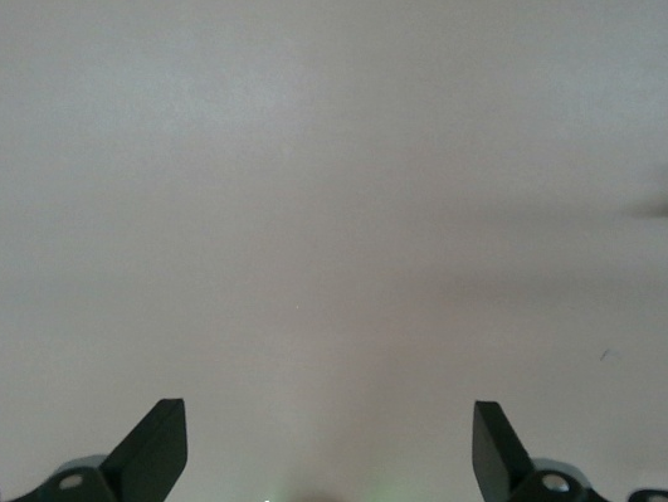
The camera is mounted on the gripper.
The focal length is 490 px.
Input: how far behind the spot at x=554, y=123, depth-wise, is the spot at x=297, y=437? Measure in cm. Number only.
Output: 11.9
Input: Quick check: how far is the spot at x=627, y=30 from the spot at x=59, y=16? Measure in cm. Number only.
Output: 66.8
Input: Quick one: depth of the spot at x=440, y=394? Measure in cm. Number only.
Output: 65.9
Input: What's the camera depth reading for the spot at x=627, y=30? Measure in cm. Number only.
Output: 54.1
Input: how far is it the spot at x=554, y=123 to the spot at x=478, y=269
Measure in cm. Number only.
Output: 20.0
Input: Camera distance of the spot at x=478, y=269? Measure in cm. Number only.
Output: 61.7
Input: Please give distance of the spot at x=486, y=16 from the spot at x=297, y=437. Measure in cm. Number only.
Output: 59.6
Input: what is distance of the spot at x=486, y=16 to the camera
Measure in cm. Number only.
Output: 55.1
